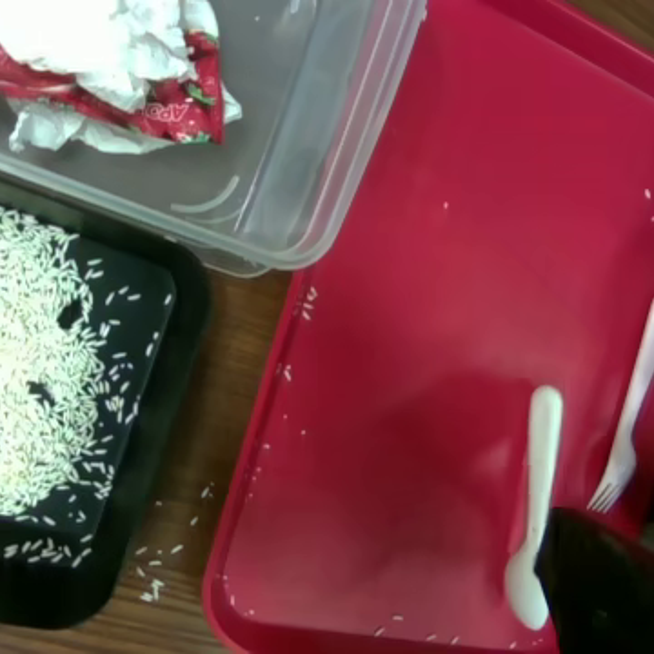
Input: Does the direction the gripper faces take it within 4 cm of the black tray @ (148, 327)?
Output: nope
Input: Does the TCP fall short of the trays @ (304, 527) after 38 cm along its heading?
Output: nope
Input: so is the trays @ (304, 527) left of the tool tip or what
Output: nope
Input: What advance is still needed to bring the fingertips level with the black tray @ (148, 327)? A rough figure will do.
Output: 20 cm
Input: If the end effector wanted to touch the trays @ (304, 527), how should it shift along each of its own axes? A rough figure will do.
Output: right: 3 cm, then down: 18 cm, then forward: 19 cm
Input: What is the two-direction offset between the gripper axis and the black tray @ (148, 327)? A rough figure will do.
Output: left: 6 cm, then down: 6 cm
